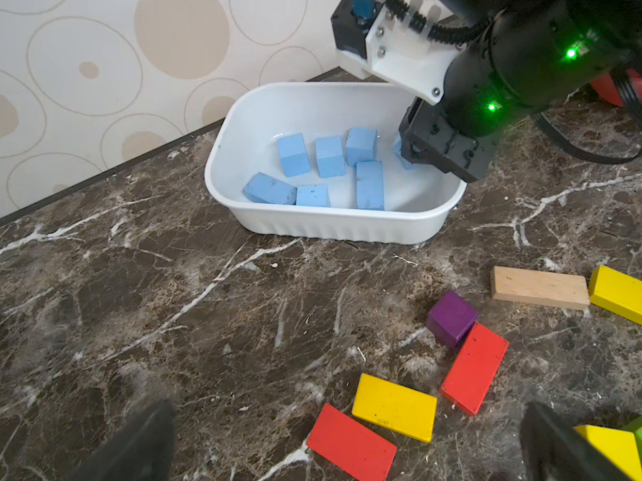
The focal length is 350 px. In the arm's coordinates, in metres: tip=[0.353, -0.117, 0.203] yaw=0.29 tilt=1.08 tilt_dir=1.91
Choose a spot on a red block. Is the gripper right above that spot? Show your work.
Red block: at (357, 450)
Where the gripper would land: (374, 456)
Error right in the picture ≈ -0.011 m
Error up in the picture ≈ 0.003 m
Picture right, in the arm's axes = (cos(yaw), sin(yaw)) = (cos(0.29), sin(0.29)) = (0.958, 0.286)
Picture up, in the arm's axes = (-sin(yaw), cos(yaw)) = (-0.286, 0.958)
Move = error right × picture right + error up × picture up = -0.011 × (0.958, 0.286) + 0.003 × (-0.286, 0.958) = (-0.011, 0.000) m
Goal = tip + move = (0.353, -0.117) + (-0.011, 0.000) = (0.342, -0.117) m
Length of the move = √((-0.011)² + 0.000²) = 0.011 m
Lined up (within 0.02 m)? 0.011 < 0.02, so yes
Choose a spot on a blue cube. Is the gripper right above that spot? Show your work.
Blue cube: at (295, 165)
Where the gripper would land: (374, 456)
Error right in the picture ≈ -0.076 m
Error up in the picture ≈ 0.260 m
Picture right, in the arm's axes = (cos(yaw), sin(yaw)) = (cos(0.29), sin(0.29)) = (0.958, 0.286)
Picture up, in the arm's axes = (-sin(yaw), cos(yaw)) = (-0.286, 0.958)
Move = error right × picture right + error up × picture up = -0.076 × (0.958, 0.286) + 0.260 × (-0.286, 0.958) = (-0.147, 0.227) m
Goal = tip + move = (0.353, -0.117) + (-0.147, 0.227) = (0.206, 0.110) m
Length of the move = √((-0.147)² + 0.227²) = 0.270 m
Lined up (within 0.02 m)? 0.270 ≥ 0.02, so no
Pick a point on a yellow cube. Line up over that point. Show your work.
Yellow cube: at (391, 405)
Where the gripper would land: (374, 456)
Error right in the picture ≈ 0.014 m
Error up in the picture ≈ 0.030 m
Picture right, in the arm's axes = (cos(yaw), sin(yaw)) = (cos(0.29), sin(0.29)) = (0.958, 0.286)
Picture up, in the arm's axes = (-sin(yaw), cos(yaw)) = (-0.286, 0.958)
Move = error right × picture right + error up × picture up = 0.014 × (0.958, 0.286) + 0.030 × (-0.286, 0.958) = (0.005, 0.033) m
Goal = tip + move = (0.353, -0.117) + (0.005, 0.033) = (0.358, -0.084) m
Length of the move = √(0.005² + 0.033²) = 0.033 m
Lined up already (within 0.02 m)? 0.033 ≥ 0.02, so no
